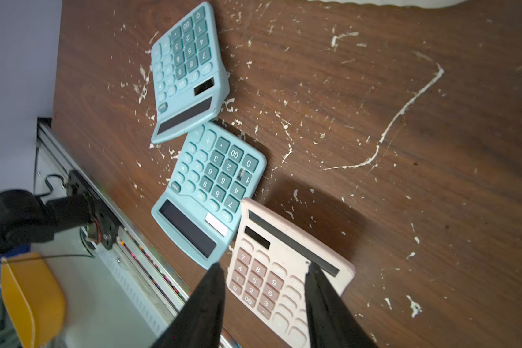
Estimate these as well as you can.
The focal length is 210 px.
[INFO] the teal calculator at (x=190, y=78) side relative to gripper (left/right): Left
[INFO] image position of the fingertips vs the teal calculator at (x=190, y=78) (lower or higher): Lower
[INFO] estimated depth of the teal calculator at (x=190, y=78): 251 millimeters
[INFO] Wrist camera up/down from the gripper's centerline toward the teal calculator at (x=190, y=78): Up
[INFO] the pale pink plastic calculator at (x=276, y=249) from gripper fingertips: 120 millimeters
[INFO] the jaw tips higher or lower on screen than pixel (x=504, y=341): Higher
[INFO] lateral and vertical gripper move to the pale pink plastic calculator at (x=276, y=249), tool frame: Right 13 millimeters and down 82 millimeters
